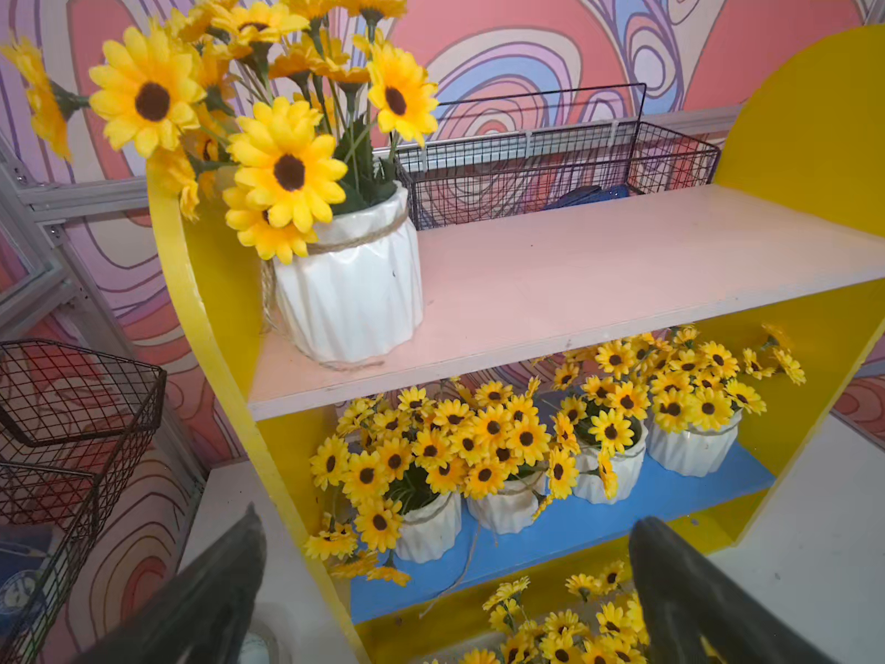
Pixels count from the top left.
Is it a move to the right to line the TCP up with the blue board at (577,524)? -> Yep
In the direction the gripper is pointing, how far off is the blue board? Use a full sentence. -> The forward distance from the fingertips along the gripper's pointing direction to the blue board is 20.6 cm.
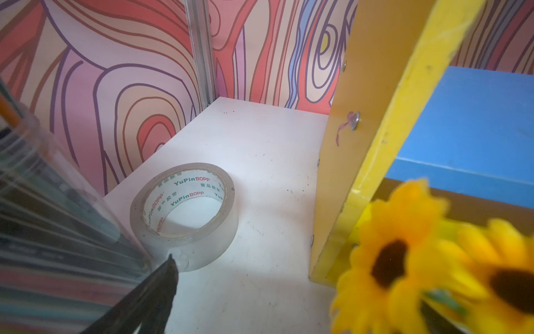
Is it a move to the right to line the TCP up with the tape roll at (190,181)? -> Nope
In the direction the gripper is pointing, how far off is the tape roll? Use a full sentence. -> The forward distance from the fingertips along the gripper's pointing direction to the tape roll is 12.9 cm.
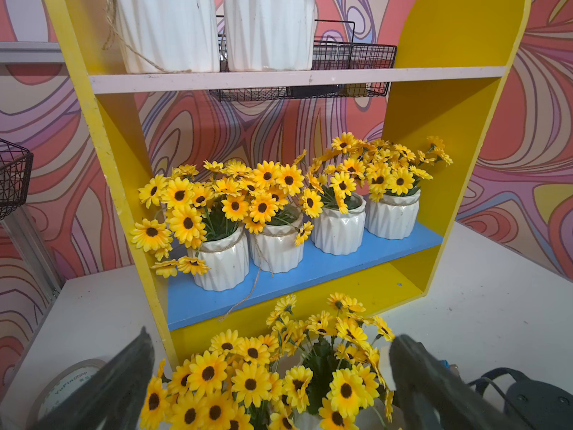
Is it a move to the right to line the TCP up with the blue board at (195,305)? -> Nope
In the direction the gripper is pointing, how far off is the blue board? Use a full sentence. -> The forward distance from the fingertips along the gripper's pointing direction to the blue board is 18.0 cm.
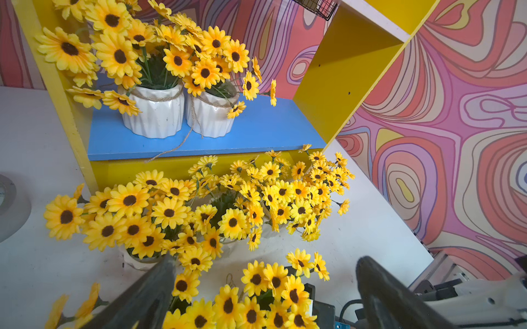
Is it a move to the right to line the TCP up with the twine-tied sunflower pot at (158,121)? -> Nope
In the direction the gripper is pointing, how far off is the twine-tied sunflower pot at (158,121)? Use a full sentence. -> The forward distance from the fingertips along the gripper's pointing direction to the twine-tied sunflower pot at (158,121) is 21.3 cm.
